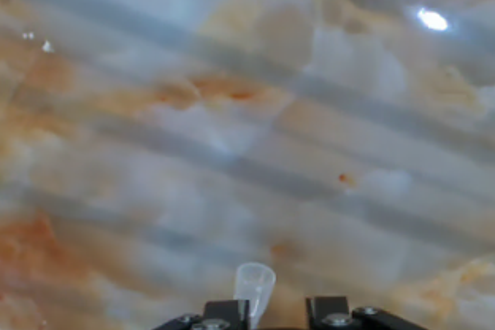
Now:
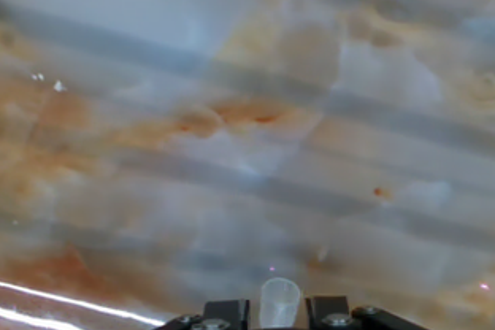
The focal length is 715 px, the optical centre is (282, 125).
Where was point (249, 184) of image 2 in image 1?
[221, 161]
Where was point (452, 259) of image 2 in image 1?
[411, 254]
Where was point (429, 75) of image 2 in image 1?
[396, 65]
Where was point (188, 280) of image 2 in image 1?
[153, 257]
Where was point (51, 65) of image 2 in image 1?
[43, 26]
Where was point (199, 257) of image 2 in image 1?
[166, 234]
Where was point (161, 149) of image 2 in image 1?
[139, 119]
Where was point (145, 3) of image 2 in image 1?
out of view
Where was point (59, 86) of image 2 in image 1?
[47, 47]
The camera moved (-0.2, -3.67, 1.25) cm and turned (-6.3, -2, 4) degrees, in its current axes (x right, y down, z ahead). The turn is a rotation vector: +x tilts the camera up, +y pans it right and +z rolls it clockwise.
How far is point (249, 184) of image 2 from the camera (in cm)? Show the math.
Same point in image 1: (221, 161)
Lens distortion: small
With the camera's turn undone = (221, 161) rotated by (6.3, 2, -4) degrees = (246, 86)
Disparity in y = 86 − 184 = -98 px
Pixels from centre = 86 − 125 = -39 px
Depth = (focal length × move down − pixels from centre × move ahead) / disparity = (715 × (-3.67) − (-39) × 1.25) / (-98) = (-2624.05 − (-48.75)) / (-98) = -2575.3 / (-98) = 26.3 cm
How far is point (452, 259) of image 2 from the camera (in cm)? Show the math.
Same point in image 1: (411, 254)
Lens distortion: small
With the camera's turn undone = (411, 254) rotated by (6.3, 2, -4) degrees = (441, 165)
Disparity in y = 165 − 259 = -94 px
Pixels from centre = 165 − 125 = 40 px
Depth = (focal length × move down − pixels from centre × move ahead) / disparity = (715 × (-3.67) − 40 × 1.25) / (-94) = (-2624.05 − 50) / (-94) = -2674.05 / (-94) = 28.4 cm
